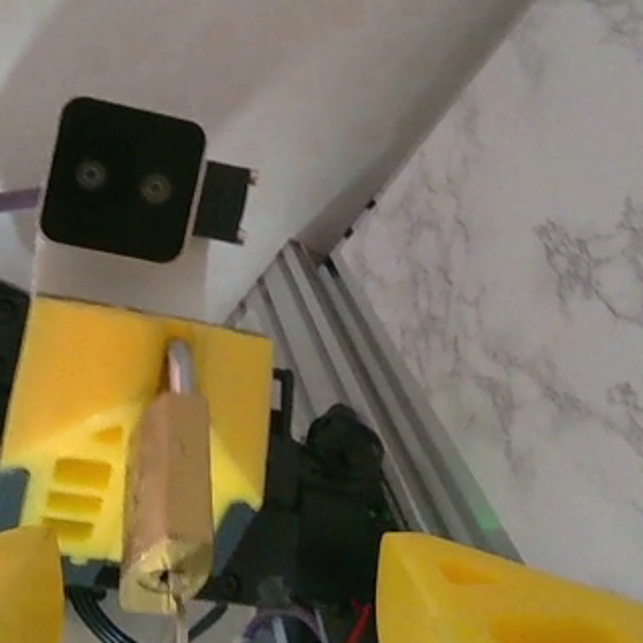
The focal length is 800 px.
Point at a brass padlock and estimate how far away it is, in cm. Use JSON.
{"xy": [166, 561], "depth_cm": 10.9}
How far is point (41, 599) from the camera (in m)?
0.085
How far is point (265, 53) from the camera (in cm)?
61.6
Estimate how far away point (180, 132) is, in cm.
21.7
